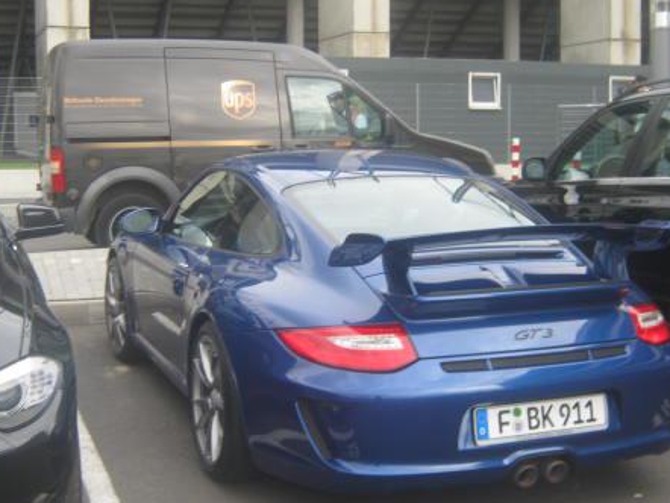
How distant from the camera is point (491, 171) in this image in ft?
39.3

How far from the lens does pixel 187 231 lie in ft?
17.5

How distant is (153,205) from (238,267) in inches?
257

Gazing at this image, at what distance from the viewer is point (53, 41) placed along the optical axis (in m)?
25.8

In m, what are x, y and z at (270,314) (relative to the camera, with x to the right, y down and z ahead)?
(-0.25, 0.24, 3.94)

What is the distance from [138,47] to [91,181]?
1.48 meters

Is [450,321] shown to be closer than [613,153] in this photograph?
Yes

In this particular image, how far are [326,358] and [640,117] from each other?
10.9ft

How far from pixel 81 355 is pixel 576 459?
13.2ft

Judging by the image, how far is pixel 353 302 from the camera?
382cm

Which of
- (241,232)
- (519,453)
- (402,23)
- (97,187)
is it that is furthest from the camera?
(402,23)

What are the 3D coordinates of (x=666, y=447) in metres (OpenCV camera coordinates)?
(1.29, 0.76, 4.02)

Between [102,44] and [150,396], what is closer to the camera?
[150,396]

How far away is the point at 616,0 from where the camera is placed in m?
30.6

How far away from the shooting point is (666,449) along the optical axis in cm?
403

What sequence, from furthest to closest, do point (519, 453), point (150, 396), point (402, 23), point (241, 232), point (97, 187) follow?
point (402, 23) > point (97, 187) > point (150, 396) > point (241, 232) > point (519, 453)

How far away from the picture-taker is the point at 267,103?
11.0m

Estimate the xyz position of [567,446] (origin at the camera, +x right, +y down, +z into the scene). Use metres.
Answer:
(0.84, 0.70, 3.72)

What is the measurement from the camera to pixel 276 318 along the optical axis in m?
3.89

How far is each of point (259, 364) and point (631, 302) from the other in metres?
1.49

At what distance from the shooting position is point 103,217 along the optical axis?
1052cm

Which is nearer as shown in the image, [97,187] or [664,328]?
[664,328]

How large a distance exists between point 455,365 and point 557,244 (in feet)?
3.11
